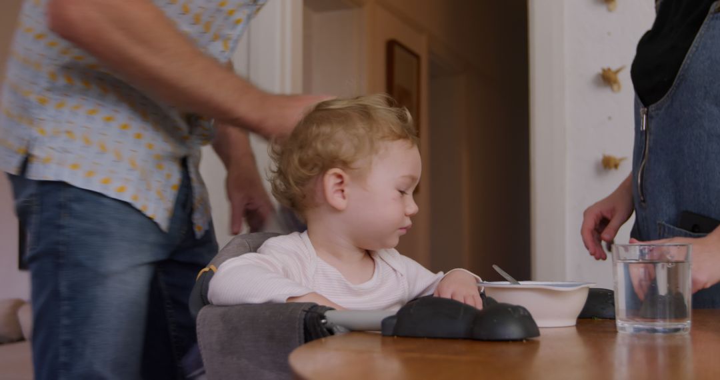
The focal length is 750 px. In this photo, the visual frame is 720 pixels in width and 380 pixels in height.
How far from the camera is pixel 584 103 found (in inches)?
94.0

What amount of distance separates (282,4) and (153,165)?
152 cm

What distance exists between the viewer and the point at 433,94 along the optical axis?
5.46 meters

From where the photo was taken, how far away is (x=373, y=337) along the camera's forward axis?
0.74 m

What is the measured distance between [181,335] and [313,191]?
0.35 meters

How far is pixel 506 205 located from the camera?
6379 mm

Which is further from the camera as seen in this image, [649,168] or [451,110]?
[451,110]

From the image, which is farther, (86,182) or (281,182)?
(281,182)

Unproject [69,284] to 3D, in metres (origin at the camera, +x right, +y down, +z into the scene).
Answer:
(-0.40, 0.13, 1.03)

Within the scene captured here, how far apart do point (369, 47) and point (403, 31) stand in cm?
56

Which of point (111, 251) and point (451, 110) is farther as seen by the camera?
point (451, 110)

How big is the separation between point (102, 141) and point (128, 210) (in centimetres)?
11

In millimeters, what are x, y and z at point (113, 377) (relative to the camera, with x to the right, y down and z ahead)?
(-341, 259, 1040)

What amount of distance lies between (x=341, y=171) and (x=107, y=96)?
37 centimetres

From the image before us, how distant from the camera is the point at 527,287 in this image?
2.83 feet

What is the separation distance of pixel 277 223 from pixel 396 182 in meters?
0.28

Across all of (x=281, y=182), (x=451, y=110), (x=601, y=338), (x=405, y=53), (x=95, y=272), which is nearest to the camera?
(x=601, y=338)

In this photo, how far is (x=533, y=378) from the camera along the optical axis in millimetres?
517

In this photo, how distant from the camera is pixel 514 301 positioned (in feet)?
2.89

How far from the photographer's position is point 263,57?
2525 millimetres

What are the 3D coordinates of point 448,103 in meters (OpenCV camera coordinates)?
(0.63, -0.61, 5.34)

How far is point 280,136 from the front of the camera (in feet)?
3.75

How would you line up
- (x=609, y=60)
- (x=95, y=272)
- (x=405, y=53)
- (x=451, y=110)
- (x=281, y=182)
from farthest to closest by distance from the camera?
(x=451, y=110) → (x=405, y=53) → (x=609, y=60) → (x=281, y=182) → (x=95, y=272)
